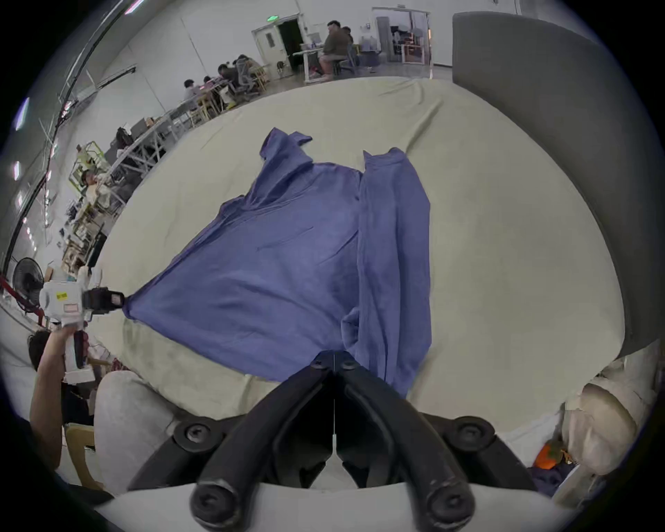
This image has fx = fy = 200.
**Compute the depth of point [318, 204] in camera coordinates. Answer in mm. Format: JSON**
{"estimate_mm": 291}

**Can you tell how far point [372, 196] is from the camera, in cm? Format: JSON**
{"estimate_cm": 21.6}

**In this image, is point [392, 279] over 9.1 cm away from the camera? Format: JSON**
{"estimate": true}

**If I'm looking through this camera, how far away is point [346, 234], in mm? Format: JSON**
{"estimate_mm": 221}

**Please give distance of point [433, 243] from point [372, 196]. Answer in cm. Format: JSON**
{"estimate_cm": 10.2}

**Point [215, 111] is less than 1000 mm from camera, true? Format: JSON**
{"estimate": false}

